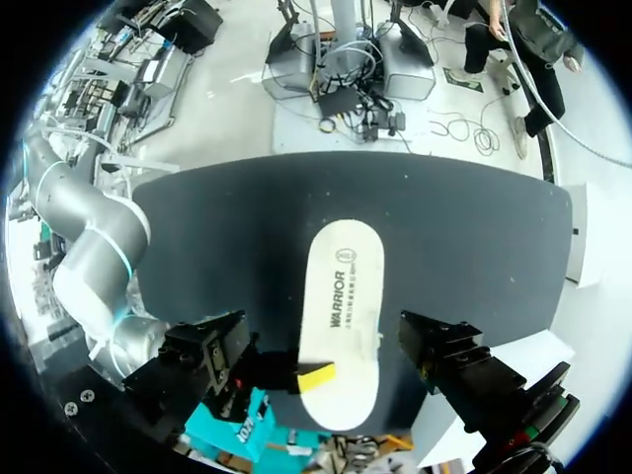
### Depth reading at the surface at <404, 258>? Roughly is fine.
Around 311 mm.

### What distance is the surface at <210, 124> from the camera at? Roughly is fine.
1093 mm or so.

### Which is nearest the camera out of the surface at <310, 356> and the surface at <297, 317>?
Should be the surface at <310, 356>.

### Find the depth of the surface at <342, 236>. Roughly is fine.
Estimated at 173 mm.

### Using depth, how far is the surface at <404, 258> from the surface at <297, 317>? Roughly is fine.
It comes to 209 mm.

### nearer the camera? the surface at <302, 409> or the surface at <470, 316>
It looks like the surface at <470, 316> is nearer.

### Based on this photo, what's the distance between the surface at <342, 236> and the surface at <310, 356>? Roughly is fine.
~116 mm

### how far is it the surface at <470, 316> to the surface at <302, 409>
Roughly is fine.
Best guess: 438 mm.

